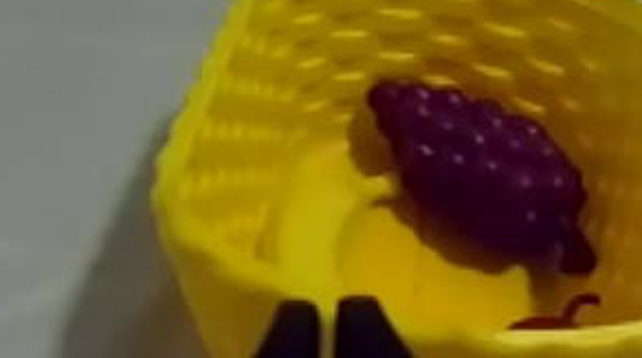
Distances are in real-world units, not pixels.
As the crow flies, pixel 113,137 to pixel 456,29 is 7 inches.
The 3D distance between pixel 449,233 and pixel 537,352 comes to 7 inches.
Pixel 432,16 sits 15 inches from the camera.
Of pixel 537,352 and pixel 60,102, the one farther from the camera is pixel 60,102.
